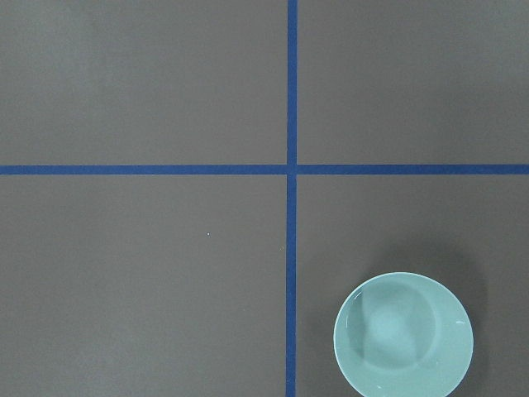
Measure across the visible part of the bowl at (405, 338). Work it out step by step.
Actual size ≈ 12.0 cm
Edges: (334, 334), (472, 334)
Size in pixels = 472 − 334 = 138 px
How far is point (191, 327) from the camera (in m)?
0.397
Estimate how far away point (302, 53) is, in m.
0.392
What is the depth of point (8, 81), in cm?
41.7
